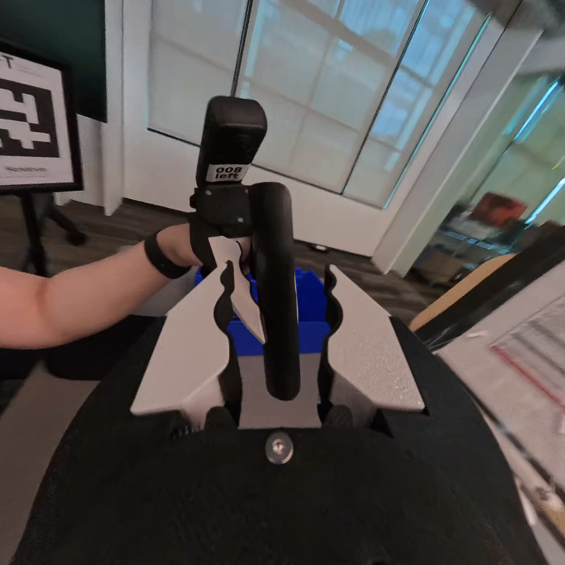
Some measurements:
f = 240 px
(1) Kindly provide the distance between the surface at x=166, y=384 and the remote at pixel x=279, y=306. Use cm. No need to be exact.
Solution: About 12 centimeters, straight-line.
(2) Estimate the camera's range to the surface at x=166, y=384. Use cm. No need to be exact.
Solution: Roughly 7 centimeters from the viewpoint.
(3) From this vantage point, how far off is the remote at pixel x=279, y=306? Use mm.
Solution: The remote at pixel x=279, y=306 sits about 179 millimeters away.
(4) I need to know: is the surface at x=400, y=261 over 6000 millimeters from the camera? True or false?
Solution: False.
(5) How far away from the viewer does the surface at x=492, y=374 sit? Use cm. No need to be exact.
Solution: It's 35 centimeters away.
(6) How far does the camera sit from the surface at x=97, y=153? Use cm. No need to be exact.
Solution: That's 204 centimeters.
